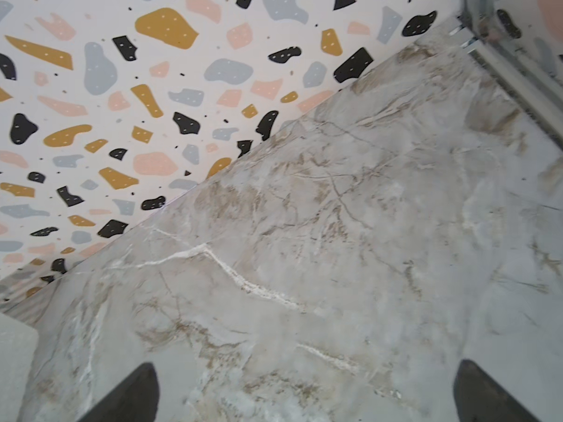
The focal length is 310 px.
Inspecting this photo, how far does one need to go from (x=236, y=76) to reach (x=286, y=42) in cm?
7.8

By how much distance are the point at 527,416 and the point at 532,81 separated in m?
0.402

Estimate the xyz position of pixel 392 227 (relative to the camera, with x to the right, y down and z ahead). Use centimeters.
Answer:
(11.6, 1.5, 31.8)

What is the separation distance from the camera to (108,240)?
62.7cm

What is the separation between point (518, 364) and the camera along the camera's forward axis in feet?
0.739

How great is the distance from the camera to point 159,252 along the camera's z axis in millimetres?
508

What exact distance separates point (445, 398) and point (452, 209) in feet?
0.499

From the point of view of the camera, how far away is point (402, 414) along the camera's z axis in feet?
0.835

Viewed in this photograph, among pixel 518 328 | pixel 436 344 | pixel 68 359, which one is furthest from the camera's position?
pixel 68 359

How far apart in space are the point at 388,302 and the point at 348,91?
0.881 ft

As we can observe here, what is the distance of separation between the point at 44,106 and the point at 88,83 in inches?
2.53

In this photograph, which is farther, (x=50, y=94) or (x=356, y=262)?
(x=50, y=94)

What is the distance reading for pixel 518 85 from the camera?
1.035 feet

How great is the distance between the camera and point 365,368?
283 mm

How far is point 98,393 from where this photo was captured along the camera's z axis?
458 millimetres

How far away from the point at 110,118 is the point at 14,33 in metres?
0.119

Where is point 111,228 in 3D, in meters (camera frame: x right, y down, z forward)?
(-0.307, 0.028, 0.602)

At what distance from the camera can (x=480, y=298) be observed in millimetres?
253

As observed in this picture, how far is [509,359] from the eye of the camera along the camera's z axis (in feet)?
0.752

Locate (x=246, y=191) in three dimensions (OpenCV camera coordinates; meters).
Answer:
(-0.048, -0.027, 0.455)

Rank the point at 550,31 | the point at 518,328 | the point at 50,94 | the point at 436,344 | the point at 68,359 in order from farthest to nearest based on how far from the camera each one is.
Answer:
the point at 68,359 > the point at 50,94 > the point at 550,31 > the point at 436,344 > the point at 518,328

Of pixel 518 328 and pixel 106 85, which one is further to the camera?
pixel 106 85

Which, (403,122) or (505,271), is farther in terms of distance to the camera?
(403,122)
